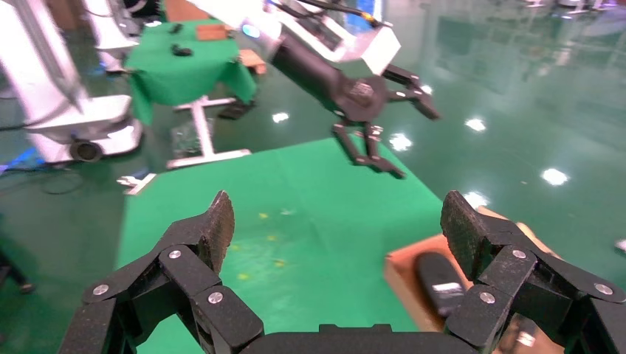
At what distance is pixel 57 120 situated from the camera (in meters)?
2.017

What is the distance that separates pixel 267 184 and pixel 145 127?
234.4 centimetres

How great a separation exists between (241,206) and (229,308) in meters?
0.551

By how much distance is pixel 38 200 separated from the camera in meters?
1.856

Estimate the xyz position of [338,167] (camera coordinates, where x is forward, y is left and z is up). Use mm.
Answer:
(733, -53, 29)

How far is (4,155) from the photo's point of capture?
2.194 metres

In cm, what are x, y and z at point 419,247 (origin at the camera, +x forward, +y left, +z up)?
(48.4, -15.7, -10.1)

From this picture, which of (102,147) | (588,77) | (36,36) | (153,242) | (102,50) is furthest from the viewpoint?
(102,50)

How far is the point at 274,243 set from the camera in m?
0.542

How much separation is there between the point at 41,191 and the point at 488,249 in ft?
8.170

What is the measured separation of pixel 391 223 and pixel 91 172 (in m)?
2.206

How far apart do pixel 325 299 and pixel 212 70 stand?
163.8 cm

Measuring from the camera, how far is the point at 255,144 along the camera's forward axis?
7.352 ft

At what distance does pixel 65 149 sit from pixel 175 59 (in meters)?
1.033

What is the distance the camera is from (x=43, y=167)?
2.117 meters

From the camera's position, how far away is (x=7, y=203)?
182.5 centimetres

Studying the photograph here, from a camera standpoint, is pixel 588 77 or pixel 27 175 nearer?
pixel 27 175

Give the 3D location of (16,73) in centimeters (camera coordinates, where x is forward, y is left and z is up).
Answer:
(179.7, 168.0, 60.4)

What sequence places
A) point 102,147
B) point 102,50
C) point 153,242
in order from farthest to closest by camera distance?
point 102,50 > point 102,147 > point 153,242

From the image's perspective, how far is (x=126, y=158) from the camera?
2.235 metres

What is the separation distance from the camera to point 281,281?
48.0 centimetres

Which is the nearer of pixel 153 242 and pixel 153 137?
pixel 153 242

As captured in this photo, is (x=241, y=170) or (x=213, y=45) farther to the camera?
(x=213, y=45)
